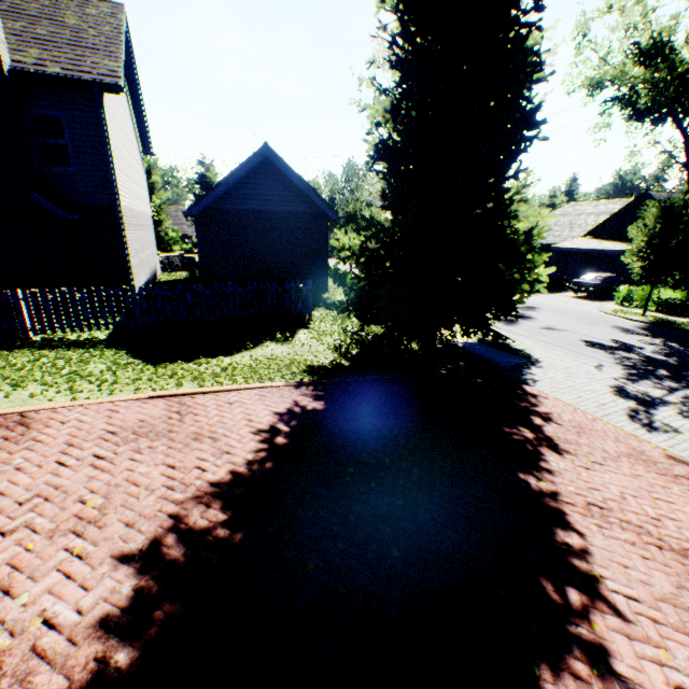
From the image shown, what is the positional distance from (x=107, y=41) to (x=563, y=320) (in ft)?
74.6

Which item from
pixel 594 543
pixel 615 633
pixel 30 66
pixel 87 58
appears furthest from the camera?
pixel 87 58

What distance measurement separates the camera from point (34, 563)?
343 cm

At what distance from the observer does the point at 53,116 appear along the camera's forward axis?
1074cm

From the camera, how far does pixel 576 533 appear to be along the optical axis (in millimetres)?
4629

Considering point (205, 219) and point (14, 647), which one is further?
point (205, 219)

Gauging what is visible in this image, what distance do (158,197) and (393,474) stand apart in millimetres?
38694

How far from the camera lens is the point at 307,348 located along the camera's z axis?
10914 mm

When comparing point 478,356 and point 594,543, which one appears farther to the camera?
point 478,356

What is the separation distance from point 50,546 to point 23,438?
8.74 feet

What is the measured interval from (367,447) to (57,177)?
1277 cm

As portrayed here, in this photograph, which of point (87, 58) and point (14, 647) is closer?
point (14, 647)

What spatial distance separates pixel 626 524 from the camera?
492 cm

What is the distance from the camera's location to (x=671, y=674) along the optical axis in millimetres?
3076

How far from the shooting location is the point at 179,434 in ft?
19.1

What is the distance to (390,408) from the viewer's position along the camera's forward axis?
7.65 meters

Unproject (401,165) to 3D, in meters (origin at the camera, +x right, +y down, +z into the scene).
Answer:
(1.62, -5.15, 9.90)

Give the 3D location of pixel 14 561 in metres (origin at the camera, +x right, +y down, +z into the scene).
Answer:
(-3.28, 2.16, 3.43)

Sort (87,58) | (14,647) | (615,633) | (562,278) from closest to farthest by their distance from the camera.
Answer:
(14,647)
(615,633)
(87,58)
(562,278)

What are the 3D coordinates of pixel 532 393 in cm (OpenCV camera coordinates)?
(529, 138, 970)

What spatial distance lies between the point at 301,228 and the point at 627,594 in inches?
543

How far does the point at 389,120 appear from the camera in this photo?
384 inches

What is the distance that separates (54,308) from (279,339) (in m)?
7.59
